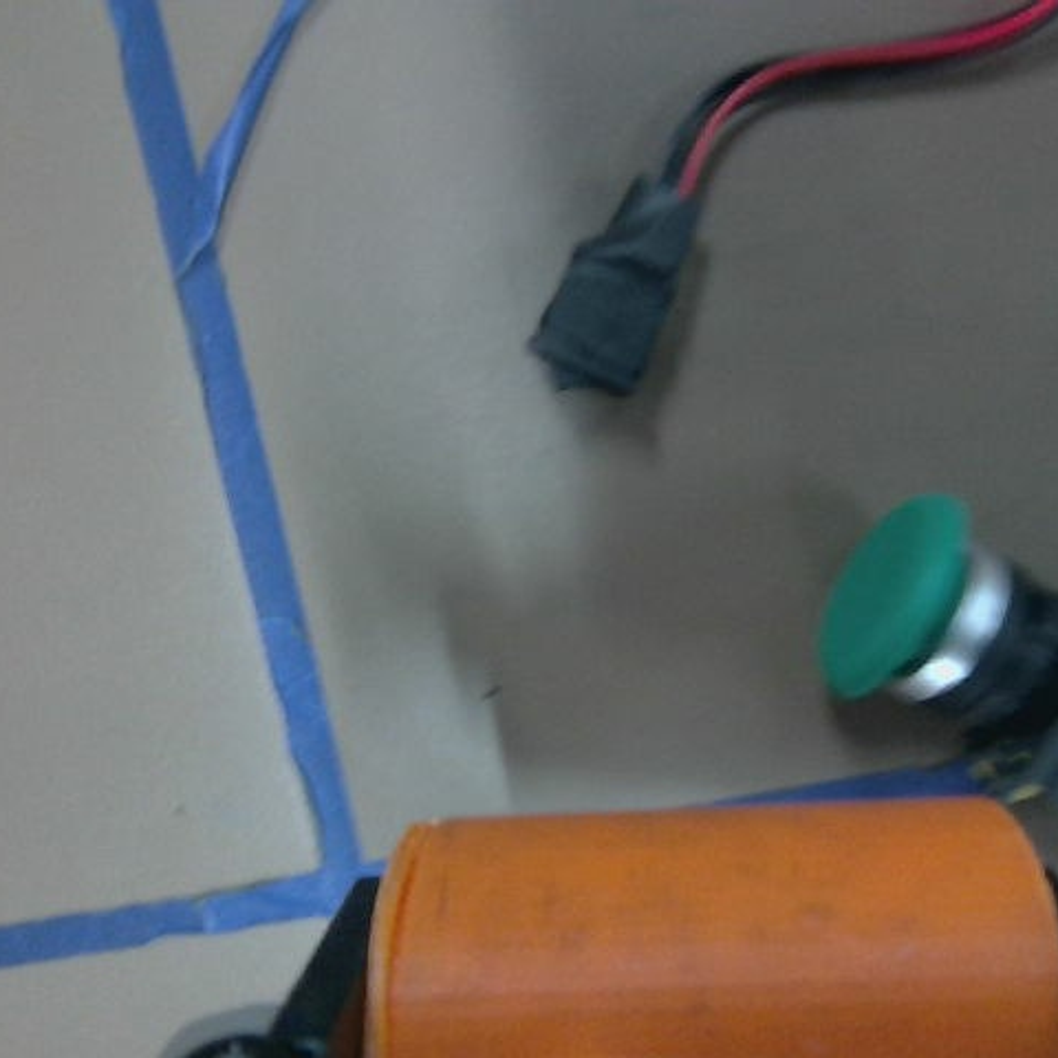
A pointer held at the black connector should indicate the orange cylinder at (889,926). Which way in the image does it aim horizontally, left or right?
right

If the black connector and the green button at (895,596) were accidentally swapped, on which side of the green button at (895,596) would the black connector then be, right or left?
right

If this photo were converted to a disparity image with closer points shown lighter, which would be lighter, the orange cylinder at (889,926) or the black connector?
the orange cylinder

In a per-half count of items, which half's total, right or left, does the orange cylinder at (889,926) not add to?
left

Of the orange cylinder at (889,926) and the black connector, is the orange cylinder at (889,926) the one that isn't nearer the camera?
no

